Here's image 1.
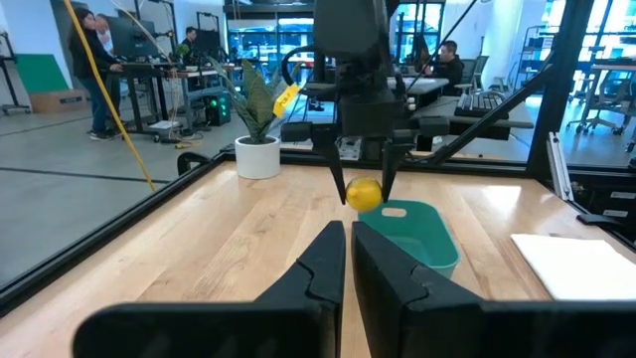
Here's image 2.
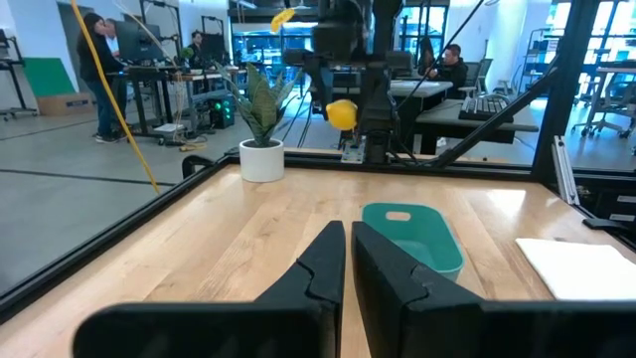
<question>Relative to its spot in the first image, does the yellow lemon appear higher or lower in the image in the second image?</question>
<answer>higher</answer>
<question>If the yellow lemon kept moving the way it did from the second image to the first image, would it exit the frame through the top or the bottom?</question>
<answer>the bottom</answer>
